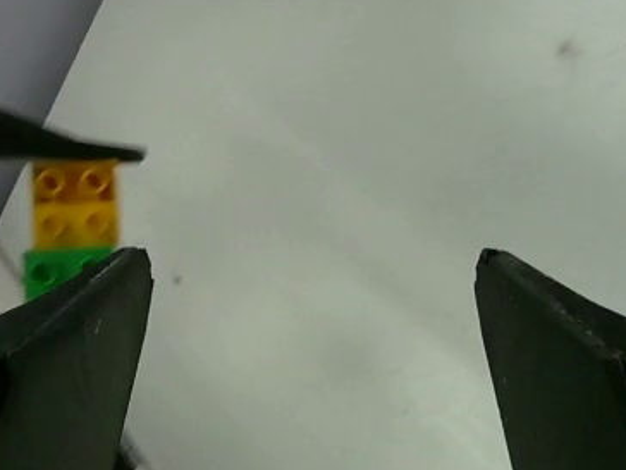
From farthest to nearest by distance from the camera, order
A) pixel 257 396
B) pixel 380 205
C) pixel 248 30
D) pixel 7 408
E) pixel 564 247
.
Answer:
pixel 248 30 > pixel 257 396 > pixel 380 205 > pixel 564 247 > pixel 7 408

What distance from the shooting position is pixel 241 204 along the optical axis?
1.801ft

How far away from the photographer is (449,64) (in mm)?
451

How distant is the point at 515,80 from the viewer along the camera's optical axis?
424 mm

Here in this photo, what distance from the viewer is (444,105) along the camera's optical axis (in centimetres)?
45.1

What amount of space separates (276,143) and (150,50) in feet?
0.648

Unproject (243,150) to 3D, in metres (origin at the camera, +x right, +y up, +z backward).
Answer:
(-0.057, 0.070, -0.554)

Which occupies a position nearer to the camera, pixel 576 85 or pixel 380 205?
pixel 576 85

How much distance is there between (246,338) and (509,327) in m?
0.419

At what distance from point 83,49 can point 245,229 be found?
322mm

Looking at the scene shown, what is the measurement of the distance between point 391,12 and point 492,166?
14.2 cm

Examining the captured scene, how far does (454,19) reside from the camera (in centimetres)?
45.2

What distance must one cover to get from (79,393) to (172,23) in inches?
22.55

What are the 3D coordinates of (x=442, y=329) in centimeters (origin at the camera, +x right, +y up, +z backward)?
(8.2, -5.9, -43.7)

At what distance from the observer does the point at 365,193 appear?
48.0 cm

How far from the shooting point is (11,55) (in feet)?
2.357

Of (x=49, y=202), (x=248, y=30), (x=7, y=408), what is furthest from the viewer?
(x=248, y=30)

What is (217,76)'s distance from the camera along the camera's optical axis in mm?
583

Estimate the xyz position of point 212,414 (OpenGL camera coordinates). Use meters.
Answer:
(-0.078, -0.138, -0.542)

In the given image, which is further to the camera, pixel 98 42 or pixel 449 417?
pixel 98 42

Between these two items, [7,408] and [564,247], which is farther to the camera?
[564,247]

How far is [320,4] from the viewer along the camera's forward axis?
1.713 ft

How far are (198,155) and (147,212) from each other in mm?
77
